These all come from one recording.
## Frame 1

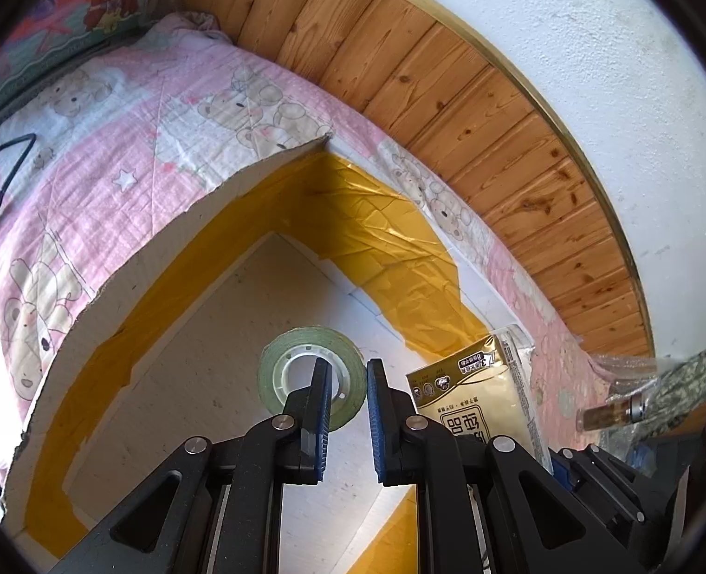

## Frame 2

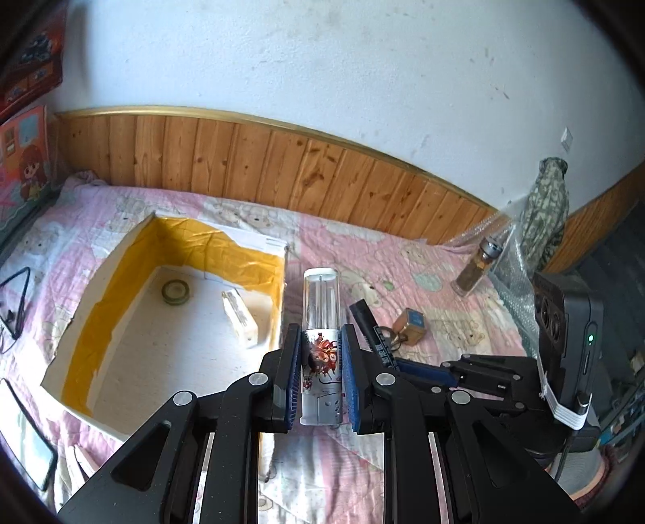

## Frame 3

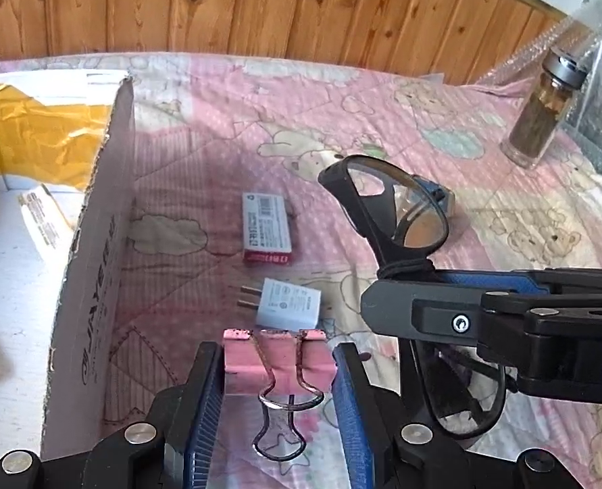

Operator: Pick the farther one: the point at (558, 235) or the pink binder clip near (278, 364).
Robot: the point at (558, 235)
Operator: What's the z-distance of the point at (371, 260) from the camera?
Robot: 0.351 m
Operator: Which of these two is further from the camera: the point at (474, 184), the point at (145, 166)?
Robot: the point at (474, 184)
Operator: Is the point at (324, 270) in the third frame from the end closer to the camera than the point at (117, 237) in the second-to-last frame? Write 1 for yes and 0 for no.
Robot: 1
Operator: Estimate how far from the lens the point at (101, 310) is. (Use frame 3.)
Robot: 0.200 m
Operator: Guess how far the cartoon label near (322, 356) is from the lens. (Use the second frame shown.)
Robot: 0.109 m
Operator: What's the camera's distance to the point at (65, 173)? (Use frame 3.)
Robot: 0.303 m
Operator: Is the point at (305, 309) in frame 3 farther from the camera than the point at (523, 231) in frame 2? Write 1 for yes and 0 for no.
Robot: 0
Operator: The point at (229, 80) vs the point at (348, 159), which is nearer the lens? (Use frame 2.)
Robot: the point at (229, 80)
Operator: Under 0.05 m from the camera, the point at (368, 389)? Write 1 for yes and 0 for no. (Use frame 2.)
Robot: 0
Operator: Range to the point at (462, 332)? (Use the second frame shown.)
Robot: 0.512 m
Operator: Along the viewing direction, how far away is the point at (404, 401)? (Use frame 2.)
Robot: 0.064 m
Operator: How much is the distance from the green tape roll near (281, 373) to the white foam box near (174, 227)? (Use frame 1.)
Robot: 0.075 m
